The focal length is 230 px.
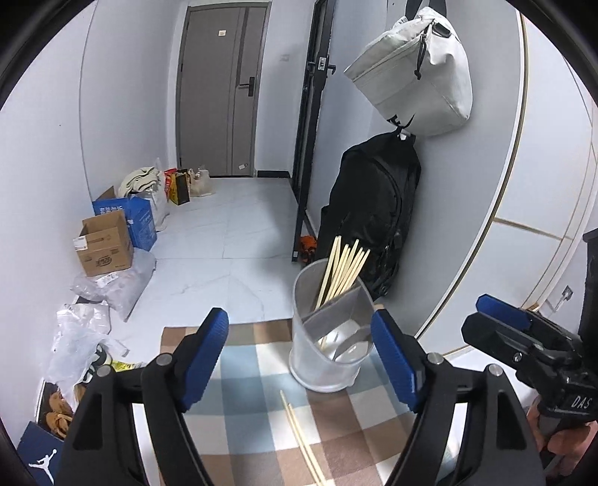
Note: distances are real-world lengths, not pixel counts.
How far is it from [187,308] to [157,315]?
0.15 m

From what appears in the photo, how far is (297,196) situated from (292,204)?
0.17 metres

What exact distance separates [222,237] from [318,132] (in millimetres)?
890

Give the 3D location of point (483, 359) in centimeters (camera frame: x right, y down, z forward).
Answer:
(91.3, 51.5, 77.8)

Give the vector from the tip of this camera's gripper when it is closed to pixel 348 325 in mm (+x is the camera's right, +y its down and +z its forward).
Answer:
(75, 71, 200)

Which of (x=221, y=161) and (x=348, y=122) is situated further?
(x=221, y=161)

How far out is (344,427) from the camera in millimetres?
262

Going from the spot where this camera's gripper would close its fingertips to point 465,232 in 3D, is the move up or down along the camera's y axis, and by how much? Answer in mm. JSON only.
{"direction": "up", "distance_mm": 77}

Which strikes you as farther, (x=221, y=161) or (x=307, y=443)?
(x=221, y=161)

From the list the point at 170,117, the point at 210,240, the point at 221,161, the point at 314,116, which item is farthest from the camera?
the point at 221,161

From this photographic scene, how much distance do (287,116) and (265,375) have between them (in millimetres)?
2349

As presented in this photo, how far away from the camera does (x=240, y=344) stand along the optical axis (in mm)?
369

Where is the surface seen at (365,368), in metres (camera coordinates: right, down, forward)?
(0.115, 0.195, 0.350)

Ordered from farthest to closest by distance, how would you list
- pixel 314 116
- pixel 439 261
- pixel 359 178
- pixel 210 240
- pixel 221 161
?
1. pixel 221 161
2. pixel 210 240
3. pixel 314 116
4. pixel 359 178
5. pixel 439 261

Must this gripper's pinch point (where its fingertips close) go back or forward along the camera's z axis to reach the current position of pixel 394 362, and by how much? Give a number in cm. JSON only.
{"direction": "back", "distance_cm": 4.8}

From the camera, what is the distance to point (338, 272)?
0.30 metres

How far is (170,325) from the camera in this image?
32.28 inches

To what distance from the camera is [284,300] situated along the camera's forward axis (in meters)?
1.03

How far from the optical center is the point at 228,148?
216.5 cm

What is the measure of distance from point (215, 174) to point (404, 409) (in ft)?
8.45

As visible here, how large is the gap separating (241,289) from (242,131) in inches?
70.62

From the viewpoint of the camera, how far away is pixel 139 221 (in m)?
1.03

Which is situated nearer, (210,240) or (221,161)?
(210,240)

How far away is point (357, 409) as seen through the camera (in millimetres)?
288

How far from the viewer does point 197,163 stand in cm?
219.9

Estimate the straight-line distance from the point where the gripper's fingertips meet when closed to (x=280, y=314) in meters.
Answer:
0.87

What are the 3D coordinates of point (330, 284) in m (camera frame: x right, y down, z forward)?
(0.043, 0.040, 0.309)
